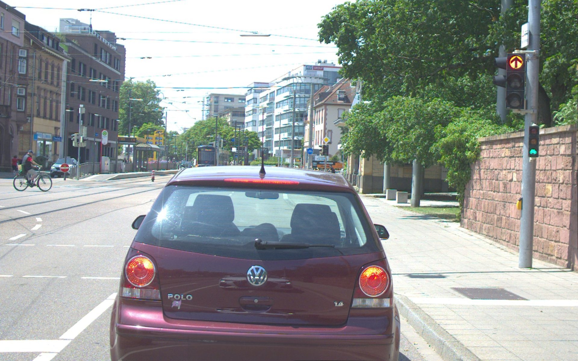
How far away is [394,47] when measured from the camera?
86.1 ft

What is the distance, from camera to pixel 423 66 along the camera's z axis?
29.6 metres

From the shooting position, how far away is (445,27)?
86.2 ft

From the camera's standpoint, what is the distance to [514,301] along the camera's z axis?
37.0ft

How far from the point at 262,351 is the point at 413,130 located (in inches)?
1398

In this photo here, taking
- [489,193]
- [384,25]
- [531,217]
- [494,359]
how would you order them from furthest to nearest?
[384,25] > [489,193] > [531,217] > [494,359]

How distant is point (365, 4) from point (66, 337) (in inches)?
904

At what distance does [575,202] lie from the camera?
15.4m

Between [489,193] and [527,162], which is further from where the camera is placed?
[489,193]

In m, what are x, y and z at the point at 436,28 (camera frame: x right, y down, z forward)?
(3.82, -3.78, 26.36)

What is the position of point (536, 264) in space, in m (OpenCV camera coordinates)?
(3.65, 1.28, 15.10)

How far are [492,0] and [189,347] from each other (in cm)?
2181

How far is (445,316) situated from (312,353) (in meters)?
4.86

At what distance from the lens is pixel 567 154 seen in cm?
1586

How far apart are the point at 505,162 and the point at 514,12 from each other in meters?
5.44

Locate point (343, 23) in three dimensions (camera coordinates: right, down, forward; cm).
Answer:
(157, -425, 2866)

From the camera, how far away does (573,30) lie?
71.8ft

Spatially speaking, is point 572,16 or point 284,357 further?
point 572,16

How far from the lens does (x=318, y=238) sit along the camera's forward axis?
230 inches

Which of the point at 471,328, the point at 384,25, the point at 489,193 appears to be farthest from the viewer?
the point at 384,25

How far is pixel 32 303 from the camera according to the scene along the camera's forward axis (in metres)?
10.5

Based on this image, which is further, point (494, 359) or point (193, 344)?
point (494, 359)

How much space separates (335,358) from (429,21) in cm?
2295
